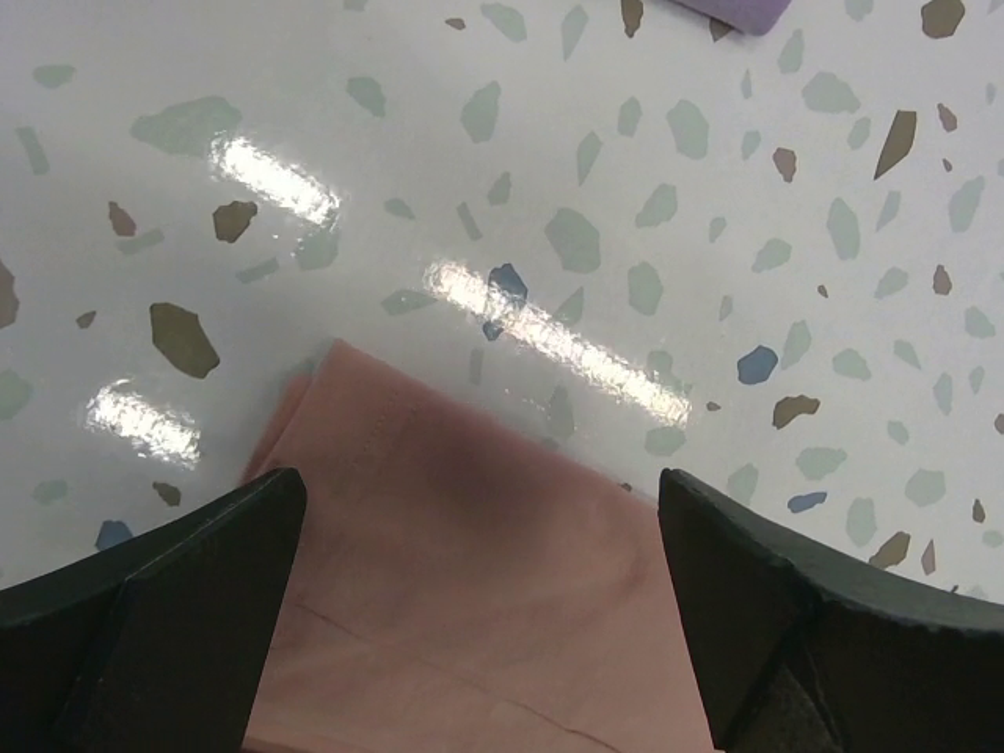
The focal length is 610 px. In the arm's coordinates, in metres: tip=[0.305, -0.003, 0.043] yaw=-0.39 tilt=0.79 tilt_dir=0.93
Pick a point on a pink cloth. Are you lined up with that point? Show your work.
Pink cloth: at (479, 604)
Going straight down, the gripper lands at: (458, 460)
Gap right in the image ≈ 0.007 m
Gap up in the image ≈ -0.045 m
Image right, in the arm's axes = (cos(yaw), sin(yaw)) = (cos(-0.39), sin(-0.39)) = (0.925, -0.380)
Image up, in the arm's axes = (-sin(yaw), cos(yaw)) = (0.380, 0.925)
Move = gap right * image right + gap up * image up = 0.007 * (0.925, -0.380) + (-0.045) * (0.380, 0.925) = (-0.011, -0.044) m
Target = tip + move = (0.305, -0.003) + (-0.011, -0.044) = (0.294, -0.047) m
Distance to move = sqrt((-0.011)^2 + (-0.044)^2) = 0.045 m
Lined up (within 0.02 m)? 0.045 >= 0.02, so no
